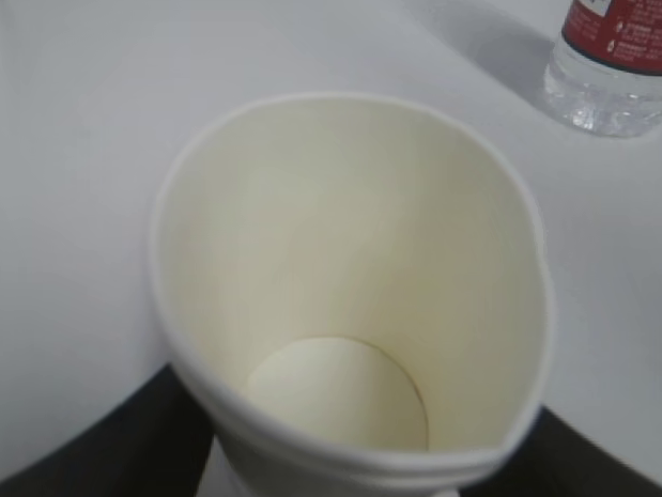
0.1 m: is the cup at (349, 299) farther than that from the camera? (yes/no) yes
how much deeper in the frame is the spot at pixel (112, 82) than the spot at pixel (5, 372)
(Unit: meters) about 0.120 m
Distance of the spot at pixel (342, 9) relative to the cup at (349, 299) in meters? about 0.274 m
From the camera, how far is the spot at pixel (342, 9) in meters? about 0.360 m
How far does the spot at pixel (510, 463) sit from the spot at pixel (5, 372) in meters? about 0.137 m
